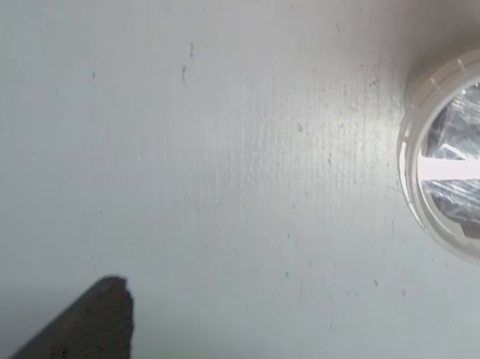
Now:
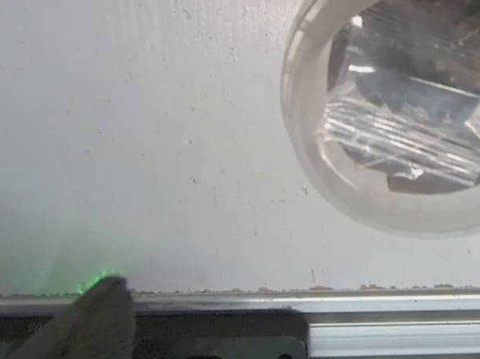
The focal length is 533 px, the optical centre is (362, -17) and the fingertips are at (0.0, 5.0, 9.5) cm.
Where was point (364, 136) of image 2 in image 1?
[452, 188]
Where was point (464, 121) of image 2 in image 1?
out of view
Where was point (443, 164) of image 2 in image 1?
out of view
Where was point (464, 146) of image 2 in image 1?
out of view
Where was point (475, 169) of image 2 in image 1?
out of view
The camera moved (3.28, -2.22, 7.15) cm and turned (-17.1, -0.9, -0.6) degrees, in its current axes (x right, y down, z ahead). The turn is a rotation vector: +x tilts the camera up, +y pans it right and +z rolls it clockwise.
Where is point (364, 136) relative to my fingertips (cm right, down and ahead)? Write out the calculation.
Same point in image 1: (452, 188)
Lens distortion: small, but non-square pixels can throw off triangulation
Estimated depth ≈ 12.1 cm
Right of the camera ≈ 0.0 cm
Down from the camera ≈ 3.2 cm
Offset = (right, down, depth) − fingertips = (0.0, 3.2, 12.1) − (0.0, 5.0, 9.5) = (0.0, -1.8, 2.6) cm
Would closing now pinch that exact spot? no
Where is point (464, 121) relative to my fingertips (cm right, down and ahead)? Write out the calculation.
Same point in image 1: out of view, so can't triangulate
Estimated depth ≈ 11.6 cm
Right of the camera ≈ 2.2 cm
Down from the camera ≈ 2.8 cm
Offset = (right, down, depth) − fingertips = (2.2, 2.8, 11.6) − (0.0, 5.0, 9.5) = (2.2, -2.2, 2.1) cm
Would closing now pinch that exact spot? no
